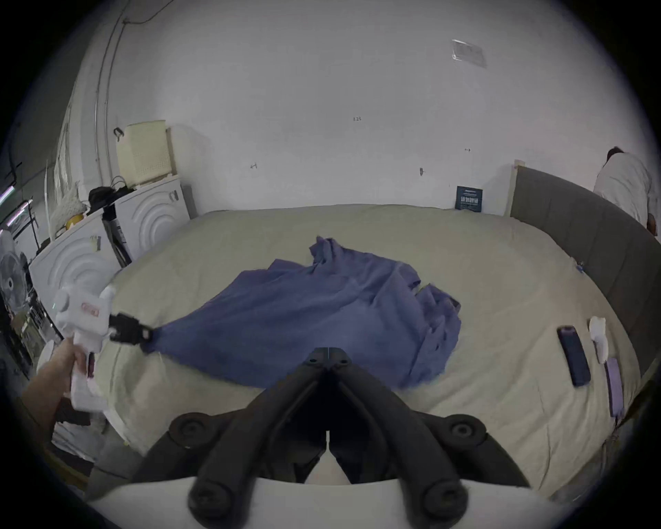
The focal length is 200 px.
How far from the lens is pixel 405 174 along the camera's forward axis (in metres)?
0.933

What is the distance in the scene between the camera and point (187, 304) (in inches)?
15.27

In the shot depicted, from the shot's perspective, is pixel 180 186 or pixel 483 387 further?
pixel 180 186

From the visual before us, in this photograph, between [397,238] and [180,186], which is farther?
[180,186]

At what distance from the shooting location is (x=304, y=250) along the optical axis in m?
0.576

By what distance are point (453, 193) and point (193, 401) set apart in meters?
1.311

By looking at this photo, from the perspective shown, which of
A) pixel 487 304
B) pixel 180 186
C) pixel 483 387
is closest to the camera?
pixel 483 387

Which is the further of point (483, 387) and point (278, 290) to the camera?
point (278, 290)

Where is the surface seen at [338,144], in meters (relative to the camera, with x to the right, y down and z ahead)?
(0.042, -0.640, 0.915)

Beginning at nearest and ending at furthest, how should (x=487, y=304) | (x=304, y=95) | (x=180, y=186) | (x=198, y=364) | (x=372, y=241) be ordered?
(x=198, y=364)
(x=487, y=304)
(x=372, y=241)
(x=304, y=95)
(x=180, y=186)

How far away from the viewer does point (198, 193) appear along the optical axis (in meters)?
1.209

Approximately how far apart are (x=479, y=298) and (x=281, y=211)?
0.942m

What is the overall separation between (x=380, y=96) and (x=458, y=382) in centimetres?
115.6

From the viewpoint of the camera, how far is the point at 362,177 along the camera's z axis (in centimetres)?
98.7

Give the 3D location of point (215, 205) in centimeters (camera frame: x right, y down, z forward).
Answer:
(-84.4, -44.0, 123.6)

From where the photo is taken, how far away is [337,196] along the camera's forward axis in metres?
1.067

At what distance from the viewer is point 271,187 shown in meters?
1.103

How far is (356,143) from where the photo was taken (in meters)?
0.896

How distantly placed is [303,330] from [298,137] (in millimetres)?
1025

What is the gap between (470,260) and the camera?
46.1 cm

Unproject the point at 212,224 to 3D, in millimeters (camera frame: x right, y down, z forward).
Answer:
(-642, -218, 923)

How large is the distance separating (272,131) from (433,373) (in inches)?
49.06

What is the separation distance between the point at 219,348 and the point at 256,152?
1.123m
